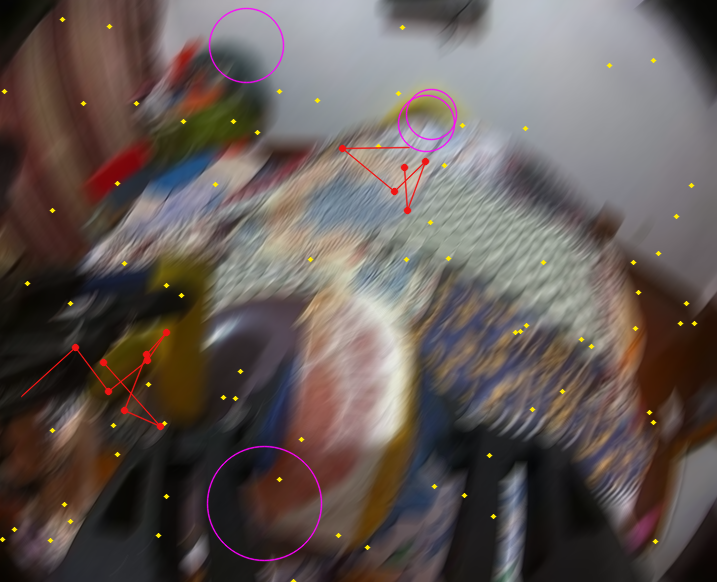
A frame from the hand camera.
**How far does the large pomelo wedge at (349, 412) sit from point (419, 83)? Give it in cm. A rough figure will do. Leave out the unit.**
129

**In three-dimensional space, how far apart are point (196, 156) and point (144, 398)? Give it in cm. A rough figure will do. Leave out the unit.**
99

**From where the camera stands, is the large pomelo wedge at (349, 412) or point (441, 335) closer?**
large pomelo wedge at (349, 412)

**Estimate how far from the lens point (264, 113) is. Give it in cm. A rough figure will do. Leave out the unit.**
129

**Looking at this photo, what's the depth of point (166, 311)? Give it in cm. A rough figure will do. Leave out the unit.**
11

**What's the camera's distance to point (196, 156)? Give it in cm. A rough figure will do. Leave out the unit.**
83

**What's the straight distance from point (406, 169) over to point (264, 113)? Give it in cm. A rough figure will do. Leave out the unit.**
141

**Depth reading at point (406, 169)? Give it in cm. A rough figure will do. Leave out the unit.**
35

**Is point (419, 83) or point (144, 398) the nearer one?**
point (144, 398)

